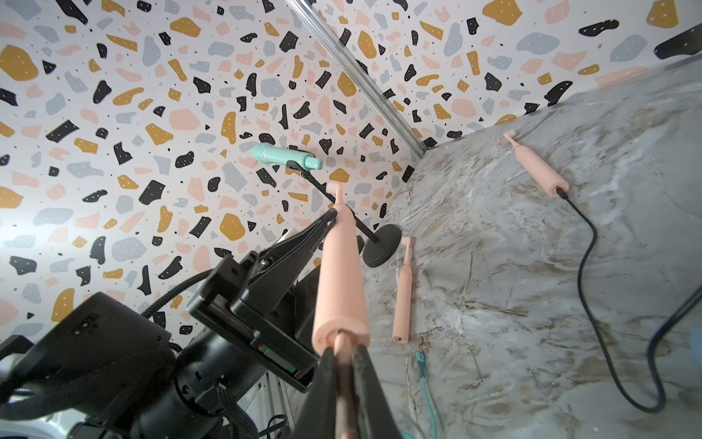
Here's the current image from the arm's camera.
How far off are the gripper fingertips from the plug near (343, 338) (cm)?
0.8 cm.
